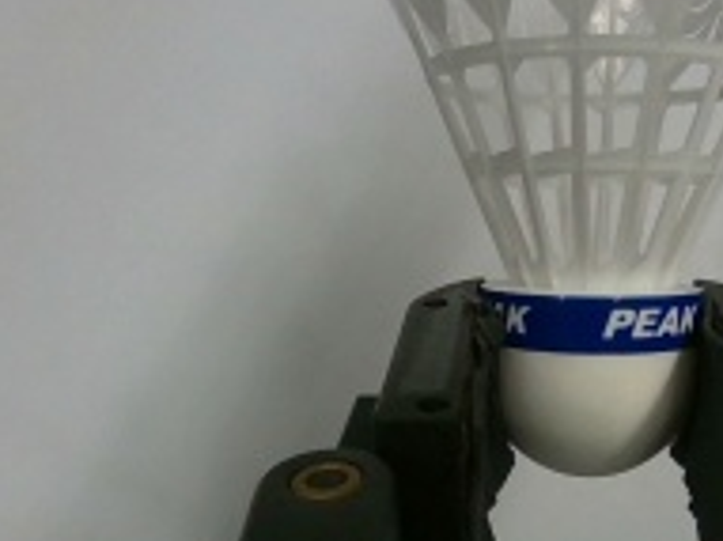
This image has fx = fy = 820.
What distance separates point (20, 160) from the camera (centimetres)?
28.9cm
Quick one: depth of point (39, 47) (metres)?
0.303m
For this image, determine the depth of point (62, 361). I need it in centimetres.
26.4cm
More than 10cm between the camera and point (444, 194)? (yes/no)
Yes
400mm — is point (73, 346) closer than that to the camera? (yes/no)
Yes
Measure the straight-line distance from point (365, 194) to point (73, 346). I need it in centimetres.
9.9cm
